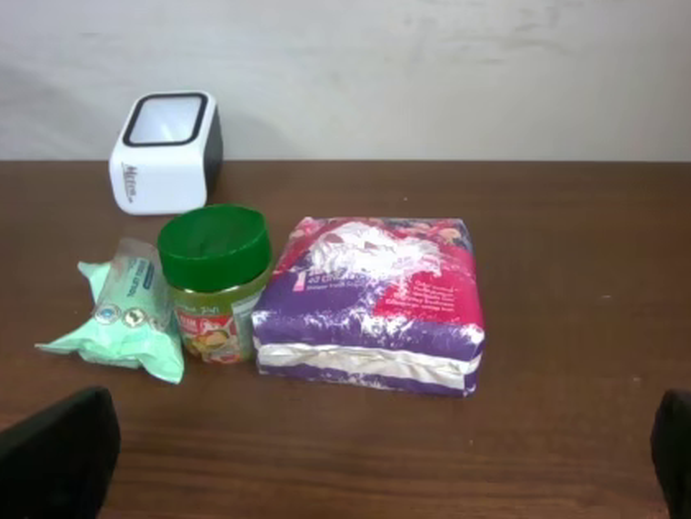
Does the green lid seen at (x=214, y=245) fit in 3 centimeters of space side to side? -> No
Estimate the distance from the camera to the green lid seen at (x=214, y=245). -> About 31.1 centimeters
